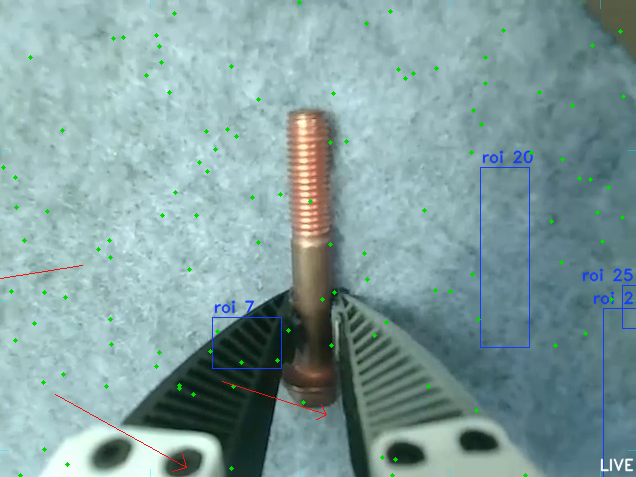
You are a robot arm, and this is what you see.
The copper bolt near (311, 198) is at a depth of 0.100 m.
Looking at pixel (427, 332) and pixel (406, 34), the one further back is pixel (427, 332).
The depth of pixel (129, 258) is 0.116 m.
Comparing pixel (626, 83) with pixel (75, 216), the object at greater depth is pixel (75, 216).
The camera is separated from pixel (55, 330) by 0.127 m.
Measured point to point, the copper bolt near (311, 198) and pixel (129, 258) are 0.051 m apart.
